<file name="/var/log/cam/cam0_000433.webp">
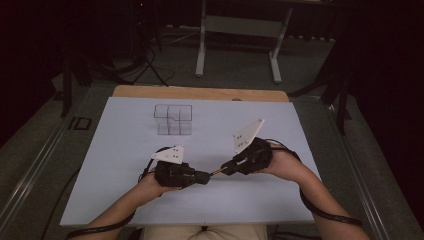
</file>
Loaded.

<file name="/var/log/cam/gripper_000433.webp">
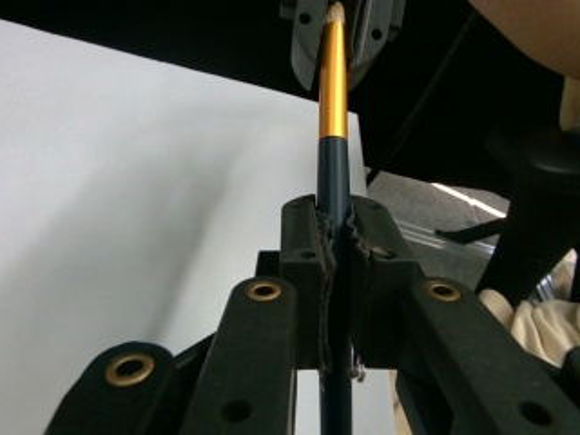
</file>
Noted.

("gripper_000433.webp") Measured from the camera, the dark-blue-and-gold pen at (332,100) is 4 inches away.
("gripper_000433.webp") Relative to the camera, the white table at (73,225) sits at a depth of 10 inches.
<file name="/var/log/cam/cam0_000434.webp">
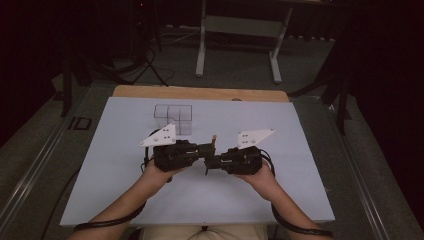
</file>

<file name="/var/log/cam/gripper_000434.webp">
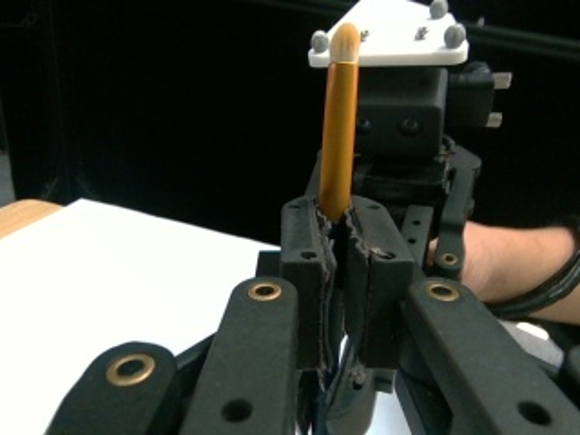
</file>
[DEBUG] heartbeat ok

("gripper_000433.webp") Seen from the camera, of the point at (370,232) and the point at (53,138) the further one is the point at (53,138).
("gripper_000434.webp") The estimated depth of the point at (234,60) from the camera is 45 inches.
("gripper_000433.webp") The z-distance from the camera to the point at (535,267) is 17 inches.
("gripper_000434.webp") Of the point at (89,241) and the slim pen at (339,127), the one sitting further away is the point at (89,241).
